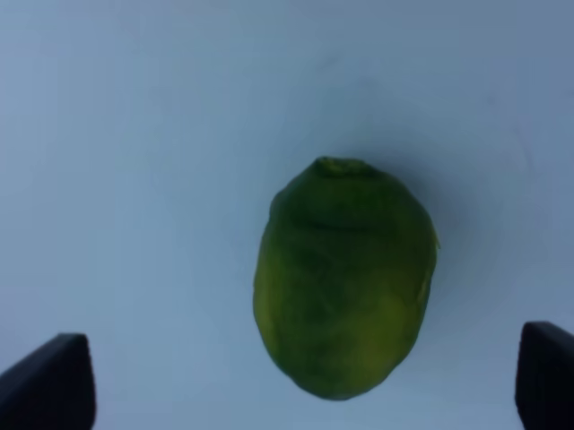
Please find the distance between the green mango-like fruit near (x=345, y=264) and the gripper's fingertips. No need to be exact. I'd put it at 50 mm.
